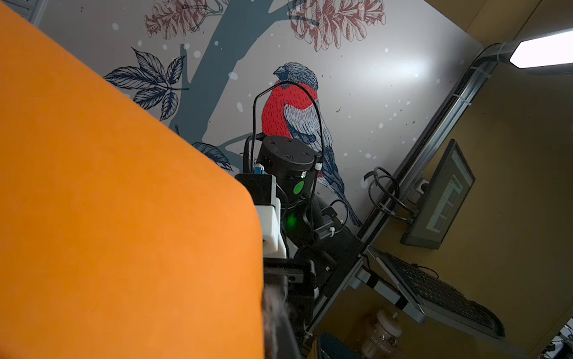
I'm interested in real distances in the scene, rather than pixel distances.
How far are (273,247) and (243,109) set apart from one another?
23.23 inches

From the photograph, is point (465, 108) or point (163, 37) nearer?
point (163, 37)

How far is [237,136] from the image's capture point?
2.417 ft

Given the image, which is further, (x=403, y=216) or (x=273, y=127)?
(x=403, y=216)

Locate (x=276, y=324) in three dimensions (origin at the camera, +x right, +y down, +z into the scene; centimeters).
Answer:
(-0.3, 3.7, 8.3)

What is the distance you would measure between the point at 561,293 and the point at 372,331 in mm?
593

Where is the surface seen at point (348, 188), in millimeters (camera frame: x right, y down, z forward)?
(165, 19, 797)

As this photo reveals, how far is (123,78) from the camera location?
26.46 inches

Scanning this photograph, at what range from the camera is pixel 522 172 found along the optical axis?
87.0 centimetres

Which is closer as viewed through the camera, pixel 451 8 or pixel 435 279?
pixel 435 279

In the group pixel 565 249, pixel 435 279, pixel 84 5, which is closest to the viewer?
pixel 84 5

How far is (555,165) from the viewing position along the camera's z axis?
0.873 metres

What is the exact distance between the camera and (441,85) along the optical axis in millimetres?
739

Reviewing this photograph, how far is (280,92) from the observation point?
2.347 ft

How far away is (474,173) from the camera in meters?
0.845

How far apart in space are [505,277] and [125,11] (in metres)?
1.283

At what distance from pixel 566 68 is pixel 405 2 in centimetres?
33.8

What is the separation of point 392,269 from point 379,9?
0.591 metres

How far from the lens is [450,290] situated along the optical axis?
84.1 centimetres

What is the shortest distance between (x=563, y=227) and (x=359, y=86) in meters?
0.739

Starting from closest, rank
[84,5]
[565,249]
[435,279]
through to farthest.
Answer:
1. [84,5]
2. [435,279]
3. [565,249]

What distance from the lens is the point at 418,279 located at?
0.732m

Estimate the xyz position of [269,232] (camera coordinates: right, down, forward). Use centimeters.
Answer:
(-1.1, 2.9, 17.5)
